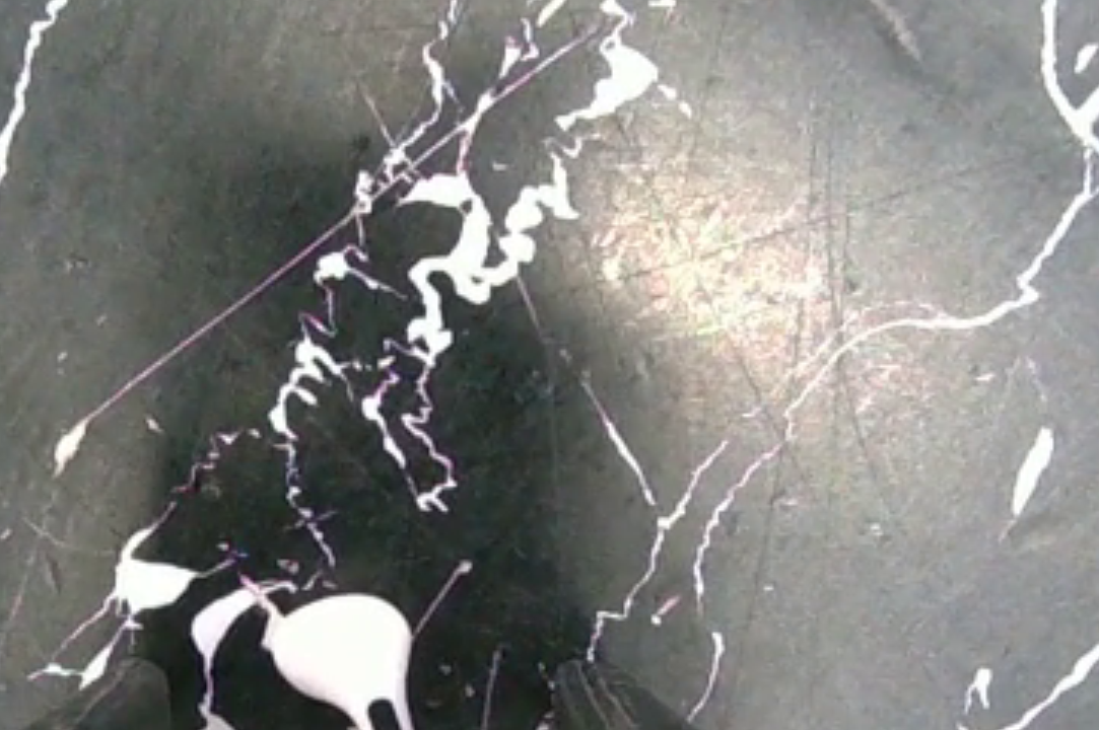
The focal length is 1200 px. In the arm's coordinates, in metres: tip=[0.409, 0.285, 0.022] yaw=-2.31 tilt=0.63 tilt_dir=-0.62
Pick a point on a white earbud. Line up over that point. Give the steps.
White earbud: at (342, 649)
Spot straight below the gripper: (360, 670)
Offset right in the picture ≈ -0.001 m
Offset up in the picture ≈ 0.003 m
Picture right, in the arm's axes = (cos(yaw), sin(yaw)) = (cos(-2.31), sin(-2.31)) = (-0.674, -0.739)
Picture up, in the arm's axes = (-sin(yaw), cos(yaw)) = (0.739, -0.674)
Move = offset right × picture right + offset up × picture up = -0.001 × (-0.674, -0.739) + 0.003 × (0.739, -0.674) = (0.003, -0.001) m
Target = tip + move = (0.409, 0.285) + (0.003, -0.001) = (0.412, 0.284) m
Distance to move = √(0.003² + (-0.001)²) = 0.003 m
Lined up before moving (within 0.02 m)? 0.003 < 0.02, so yes
